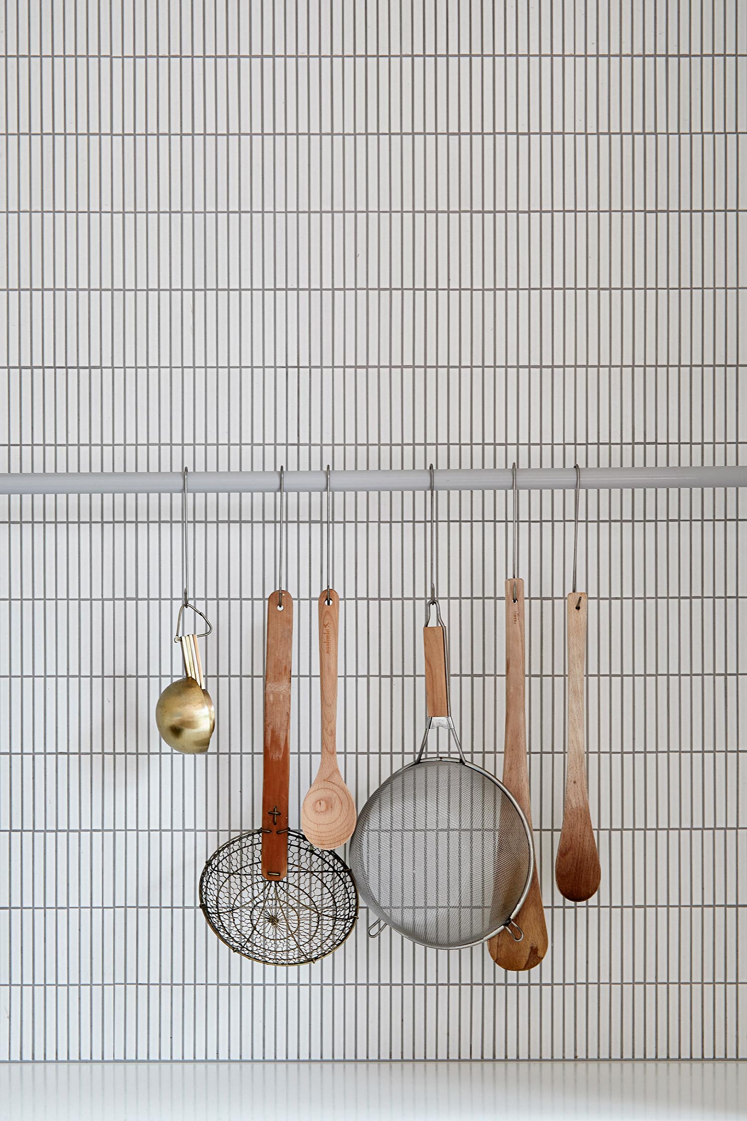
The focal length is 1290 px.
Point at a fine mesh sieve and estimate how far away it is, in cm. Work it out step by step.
Location: (442, 834)
Edge pixels: (433, 491), (449, 948)
Apparent size = sqrt((449 - 433)^2 + (948 - 491)^2) = 457 px
True size ≈ 45.5 cm
Distance from the camera = focal length * true size / apparent size = 1290 * 45.5 / 457 = 128.4 cm
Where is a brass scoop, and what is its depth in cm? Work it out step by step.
Location: (187, 692)
Edge pixels: (185, 468), (187, 752)
Apparent size = sqrt((187 - 185)^2 + (752 - 468)^2) = 284 px
True size ≈ 28.1 cm
Distance from the camera = focal length * true size / apparent size = 1290 * 28.1 / 284 = 127.6 cm
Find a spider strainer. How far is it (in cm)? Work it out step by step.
Location: (277, 859)
Edge pixels: (280, 476), (280, 963)
Apparent size = 963 - 476 = 487 px
True size ≈ 49.7 cm
Distance from the camera = focal length * true size / apparent size = 1290 * 49.7 / 487 = 131.6 cm
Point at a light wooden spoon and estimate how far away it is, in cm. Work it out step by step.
Location: (576, 807)
Edge pixels: (576, 592), (578, 902)
Apparent size = sqrt((578 - 576)^2 + (902 - 592)^2) = 310 px
True size ≈ 31.2 cm
Distance from the camera = focal length * true size / apparent size = 1290 * 31.2 / 310 = 129.8 cm
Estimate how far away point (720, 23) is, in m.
1.354
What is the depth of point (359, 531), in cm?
135.0
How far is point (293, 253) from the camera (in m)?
1.350
